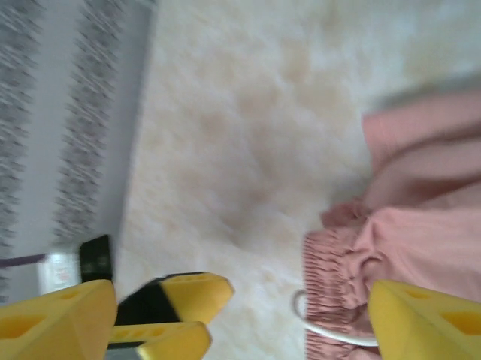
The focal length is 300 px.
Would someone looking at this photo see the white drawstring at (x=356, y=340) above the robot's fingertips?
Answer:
No.
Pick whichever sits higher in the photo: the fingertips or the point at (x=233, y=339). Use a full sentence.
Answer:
The fingertips are higher in the photo.
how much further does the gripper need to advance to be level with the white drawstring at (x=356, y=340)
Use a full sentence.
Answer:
Along where the gripper points, the separation between its tips and the white drawstring at (x=356, y=340) is 6 cm.
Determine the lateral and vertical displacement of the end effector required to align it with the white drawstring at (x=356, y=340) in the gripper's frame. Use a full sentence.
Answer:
The alignment correction needed for the white drawstring at (x=356, y=340) in gripper coordinates is 8 cm to the right and 11 cm down.
